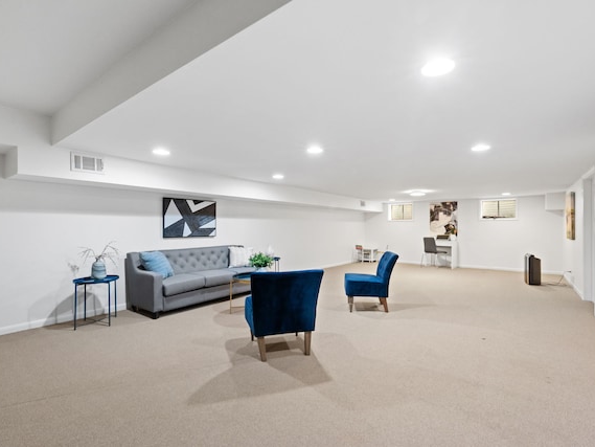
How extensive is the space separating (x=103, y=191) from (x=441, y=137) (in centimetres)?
466

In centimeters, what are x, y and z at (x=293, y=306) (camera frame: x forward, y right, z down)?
(312, -4, 81)

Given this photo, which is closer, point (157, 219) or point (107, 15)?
point (107, 15)

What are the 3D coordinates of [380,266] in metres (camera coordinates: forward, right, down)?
(5.14, 1.35, 0.70)

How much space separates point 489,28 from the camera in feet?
4.70

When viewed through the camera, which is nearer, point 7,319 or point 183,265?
point 7,319

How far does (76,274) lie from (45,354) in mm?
1481

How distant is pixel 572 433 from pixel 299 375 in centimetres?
190

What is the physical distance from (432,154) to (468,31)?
2682mm

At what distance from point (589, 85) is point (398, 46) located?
144 centimetres

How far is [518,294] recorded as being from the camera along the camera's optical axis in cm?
590

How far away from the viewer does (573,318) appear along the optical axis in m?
4.36

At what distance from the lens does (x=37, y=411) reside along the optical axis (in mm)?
2263

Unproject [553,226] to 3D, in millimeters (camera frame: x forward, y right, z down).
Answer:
(8505, 6998, 84)

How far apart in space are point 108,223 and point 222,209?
7.10 ft

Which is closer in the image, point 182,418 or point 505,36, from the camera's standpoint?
point 505,36

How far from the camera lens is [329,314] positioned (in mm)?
4656

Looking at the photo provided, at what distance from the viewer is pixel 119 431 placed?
2035 millimetres

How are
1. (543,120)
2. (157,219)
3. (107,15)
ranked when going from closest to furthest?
(107,15), (543,120), (157,219)

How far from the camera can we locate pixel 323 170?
514 centimetres

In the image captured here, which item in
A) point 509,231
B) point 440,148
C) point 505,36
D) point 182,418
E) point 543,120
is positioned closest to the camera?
point 505,36

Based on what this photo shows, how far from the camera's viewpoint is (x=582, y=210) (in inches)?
216

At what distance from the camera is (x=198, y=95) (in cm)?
226
